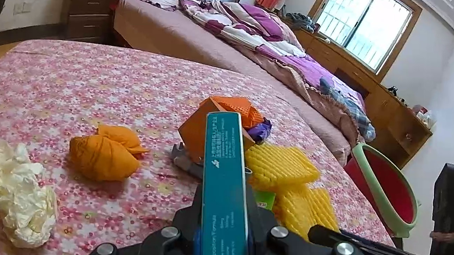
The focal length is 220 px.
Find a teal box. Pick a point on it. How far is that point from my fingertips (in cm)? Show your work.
Where the fingertips would meet: at (227, 192), depth ≈ 13.1 cm
Teal box: at (225, 192), depth ≈ 9.3 cm
Ahead = object depth − fingertip depth = 9.3 − 13.1 = -3.8 cm
Right of the fingertips ≈ -0.1 cm
Down from the fingertips ≈ -1.0 cm
Distance = √(ahead² + right² + down²) = √((-3.8)² + (-0.1)² + (-1.0)²) = 3.9 cm
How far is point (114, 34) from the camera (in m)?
1.406
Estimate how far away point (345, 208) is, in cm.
25.3
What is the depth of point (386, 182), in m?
0.459
